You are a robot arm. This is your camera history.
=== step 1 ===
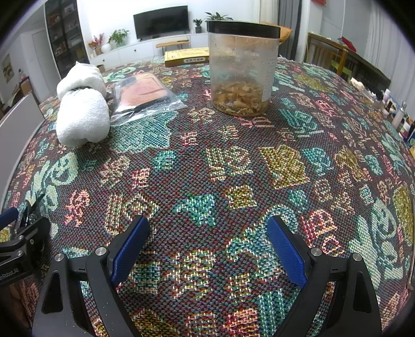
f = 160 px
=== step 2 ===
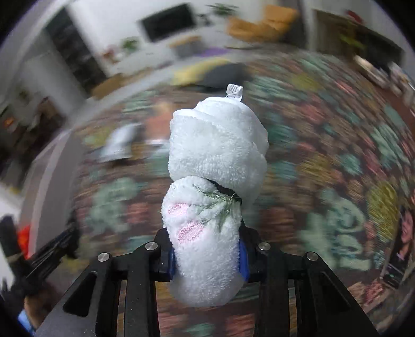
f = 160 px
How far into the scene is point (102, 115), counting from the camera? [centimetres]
52.9
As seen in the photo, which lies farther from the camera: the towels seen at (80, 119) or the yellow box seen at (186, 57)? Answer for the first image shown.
yellow box
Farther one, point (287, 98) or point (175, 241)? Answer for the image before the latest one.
point (287, 98)
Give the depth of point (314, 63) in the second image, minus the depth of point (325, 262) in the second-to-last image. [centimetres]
32.6
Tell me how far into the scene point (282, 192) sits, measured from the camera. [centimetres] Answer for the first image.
12.9
